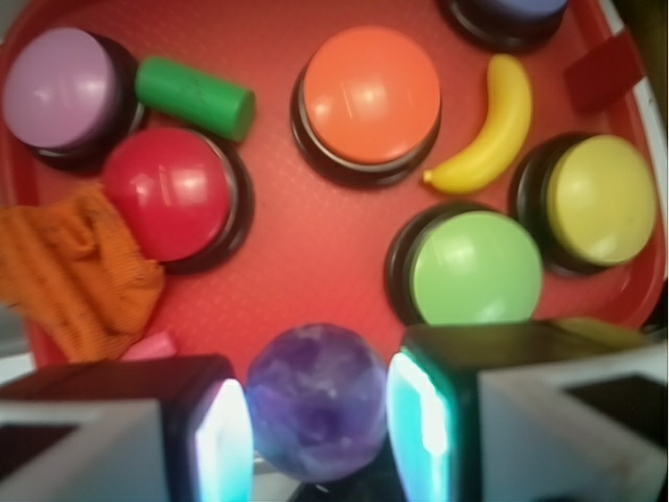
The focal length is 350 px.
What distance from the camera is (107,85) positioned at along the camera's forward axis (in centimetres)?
17.5

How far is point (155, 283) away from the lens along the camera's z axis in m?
0.185

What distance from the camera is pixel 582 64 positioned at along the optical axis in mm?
198

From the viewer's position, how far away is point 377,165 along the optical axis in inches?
7.30

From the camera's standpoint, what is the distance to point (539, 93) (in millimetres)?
213

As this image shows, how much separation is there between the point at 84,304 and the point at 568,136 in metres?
0.293

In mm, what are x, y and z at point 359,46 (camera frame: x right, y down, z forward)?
(21, -109, 175)

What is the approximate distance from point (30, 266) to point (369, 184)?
189 millimetres

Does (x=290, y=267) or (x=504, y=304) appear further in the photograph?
(x=290, y=267)

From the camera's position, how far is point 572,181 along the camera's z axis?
0.177 metres

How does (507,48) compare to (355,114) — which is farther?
(507,48)

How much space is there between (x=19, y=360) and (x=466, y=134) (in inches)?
12.73

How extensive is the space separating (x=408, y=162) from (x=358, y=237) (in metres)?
0.052

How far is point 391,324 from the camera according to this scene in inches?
8.34

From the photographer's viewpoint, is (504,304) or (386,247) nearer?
(504,304)

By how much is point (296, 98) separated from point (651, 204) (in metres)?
0.213

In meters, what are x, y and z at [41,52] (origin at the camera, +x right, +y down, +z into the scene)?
(-0.155, -0.114, 0.173)

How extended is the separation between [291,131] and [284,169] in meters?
0.024

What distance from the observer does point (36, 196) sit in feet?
0.669

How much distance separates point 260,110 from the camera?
0.208 meters

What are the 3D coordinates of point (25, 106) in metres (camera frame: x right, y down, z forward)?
(-0.160, -0.082, 0.172)
